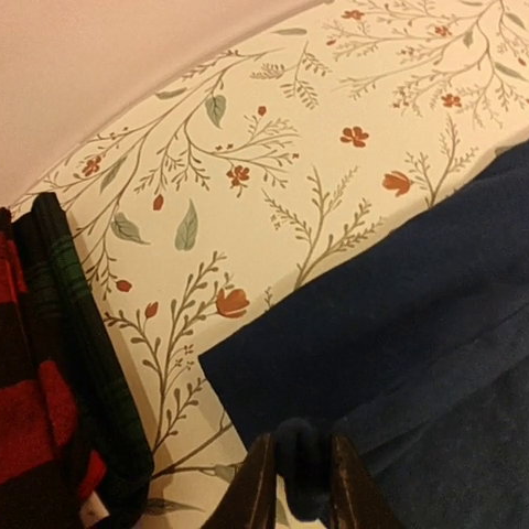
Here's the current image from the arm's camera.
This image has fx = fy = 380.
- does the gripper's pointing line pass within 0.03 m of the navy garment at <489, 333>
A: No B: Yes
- A
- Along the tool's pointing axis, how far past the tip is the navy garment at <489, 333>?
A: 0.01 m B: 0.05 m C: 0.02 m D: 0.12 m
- B
